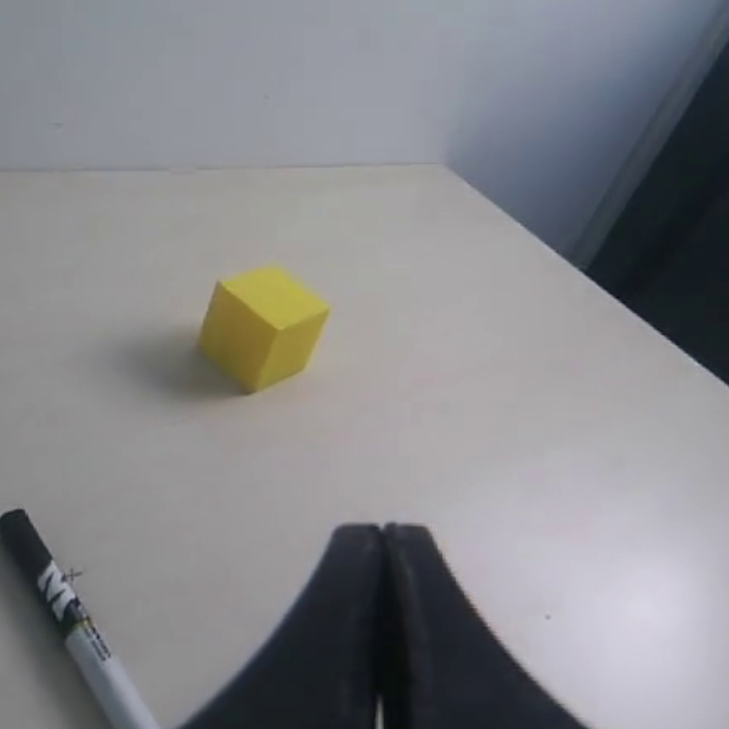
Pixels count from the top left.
the marker compared to the yellow cube, nearer: The marker
the yellow cube physical width: 8.7 cm
